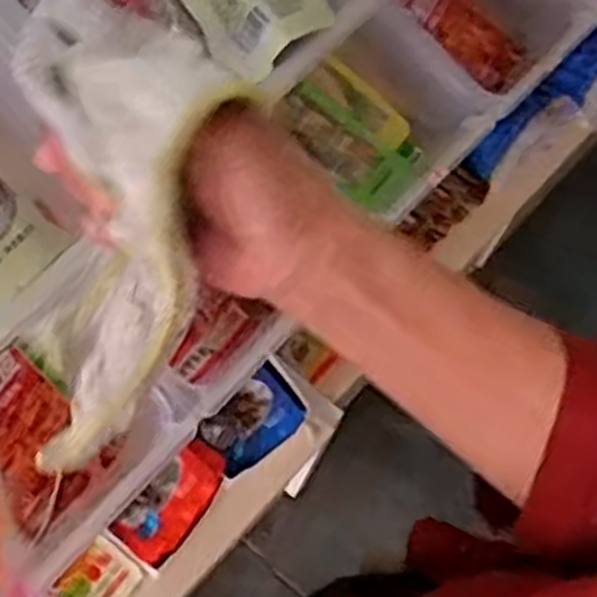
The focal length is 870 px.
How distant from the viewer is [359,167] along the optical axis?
3.005 ft

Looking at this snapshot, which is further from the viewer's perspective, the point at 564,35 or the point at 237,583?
the point at 237,583

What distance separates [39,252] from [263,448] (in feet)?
1.702

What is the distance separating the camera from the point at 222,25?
0.487 metres

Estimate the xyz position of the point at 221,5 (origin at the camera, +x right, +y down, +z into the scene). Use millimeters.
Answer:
(-44, -168, 487)

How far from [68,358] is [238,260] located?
0.097 metres

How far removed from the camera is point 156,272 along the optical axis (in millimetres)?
296

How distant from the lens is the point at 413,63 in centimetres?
91.0

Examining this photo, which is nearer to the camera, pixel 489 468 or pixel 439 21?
pixel 489 468

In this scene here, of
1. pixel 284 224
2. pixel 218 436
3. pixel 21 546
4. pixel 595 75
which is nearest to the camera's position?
pixel 21 546

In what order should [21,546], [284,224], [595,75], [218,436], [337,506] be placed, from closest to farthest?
[21,546] → [284,224] → [218,436] → [337,506] → [595,75]

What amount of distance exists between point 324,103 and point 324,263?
0.630 metres

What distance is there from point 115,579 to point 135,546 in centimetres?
6.5

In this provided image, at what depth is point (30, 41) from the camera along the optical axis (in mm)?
296

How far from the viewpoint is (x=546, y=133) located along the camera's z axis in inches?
50.43

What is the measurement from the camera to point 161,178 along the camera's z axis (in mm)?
281

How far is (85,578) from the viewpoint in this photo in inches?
35.45

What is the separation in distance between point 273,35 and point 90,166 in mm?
220

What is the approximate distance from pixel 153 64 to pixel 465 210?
1017mm

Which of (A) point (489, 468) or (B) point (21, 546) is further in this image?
(A) point (489, 468)

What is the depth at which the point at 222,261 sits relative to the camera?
13.26 inches

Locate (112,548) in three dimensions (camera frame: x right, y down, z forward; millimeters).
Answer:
(-197, 263, 911)

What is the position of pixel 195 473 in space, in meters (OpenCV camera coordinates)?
(-0.110, 0.182, 0.912)
